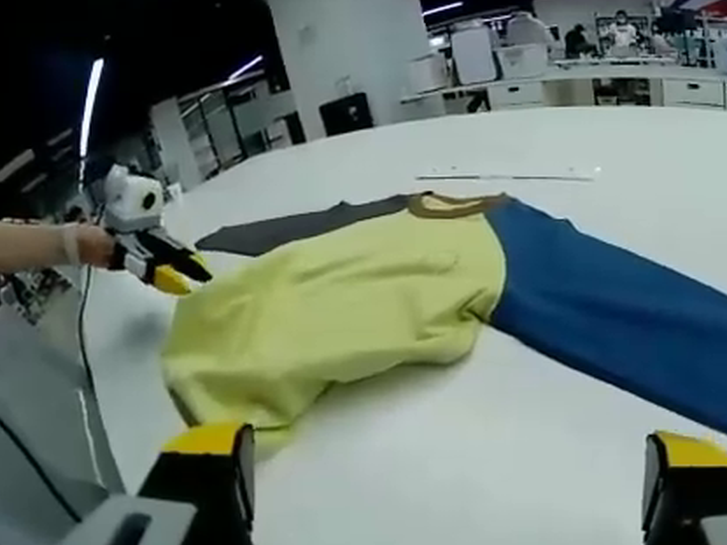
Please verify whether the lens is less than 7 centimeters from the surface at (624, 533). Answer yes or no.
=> No
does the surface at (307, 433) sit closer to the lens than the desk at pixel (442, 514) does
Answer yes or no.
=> No
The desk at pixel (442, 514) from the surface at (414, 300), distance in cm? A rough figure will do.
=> 17 centimeters
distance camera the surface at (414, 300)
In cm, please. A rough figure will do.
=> 28 centimeters
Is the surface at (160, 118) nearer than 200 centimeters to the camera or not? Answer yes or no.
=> No
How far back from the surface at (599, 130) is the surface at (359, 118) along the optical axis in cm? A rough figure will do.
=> 215 centimeters
